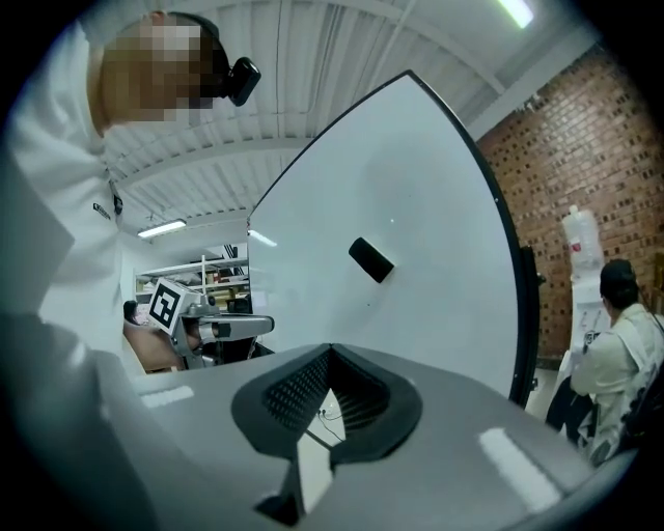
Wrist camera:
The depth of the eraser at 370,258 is 38.4 cm.
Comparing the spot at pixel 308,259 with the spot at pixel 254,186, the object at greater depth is the spot at pixel 254,186.
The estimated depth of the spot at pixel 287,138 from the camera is 159.9 cm.
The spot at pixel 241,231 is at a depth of 303.3 cm.
